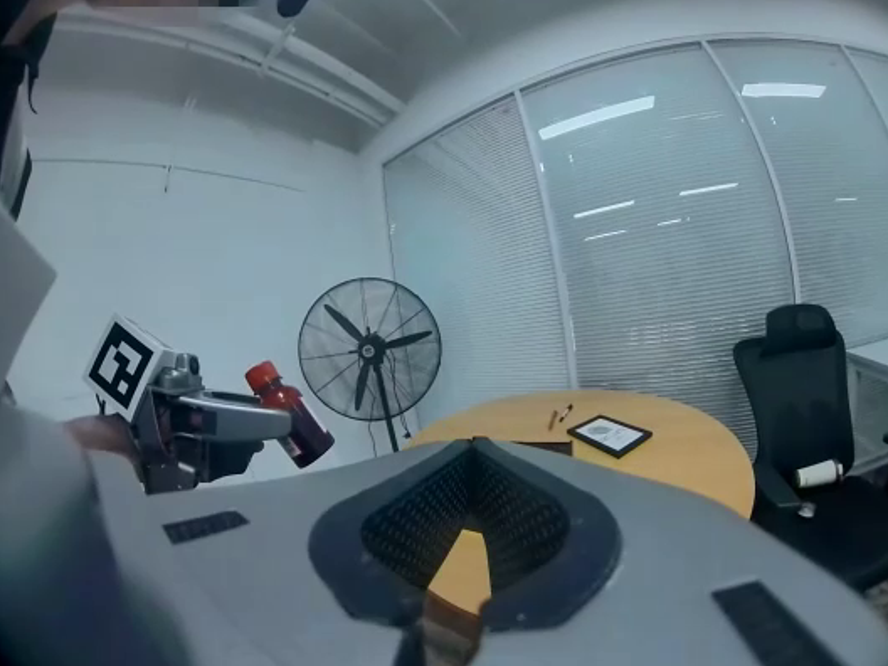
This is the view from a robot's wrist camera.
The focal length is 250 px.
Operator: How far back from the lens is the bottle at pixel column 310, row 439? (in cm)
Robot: The camera is 18.8 centimeters from the bottle at pixel column 310, row 439.
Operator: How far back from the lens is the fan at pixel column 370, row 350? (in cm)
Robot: The camera is 123.3 centimeters from the fan at pixel column 370, row 350.
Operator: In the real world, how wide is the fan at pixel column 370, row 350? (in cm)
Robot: Close to 74.6 centimeters.
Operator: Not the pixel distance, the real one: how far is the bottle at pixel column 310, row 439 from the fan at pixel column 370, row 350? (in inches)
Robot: Estimated: 43.7 inches.
